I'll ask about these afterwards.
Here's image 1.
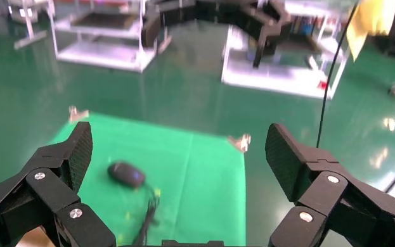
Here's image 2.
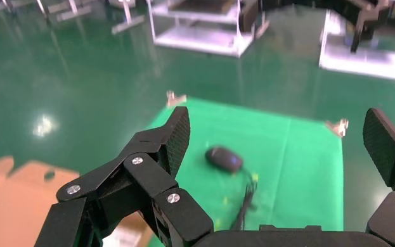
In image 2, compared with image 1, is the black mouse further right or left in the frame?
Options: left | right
right
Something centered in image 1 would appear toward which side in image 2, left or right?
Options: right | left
right
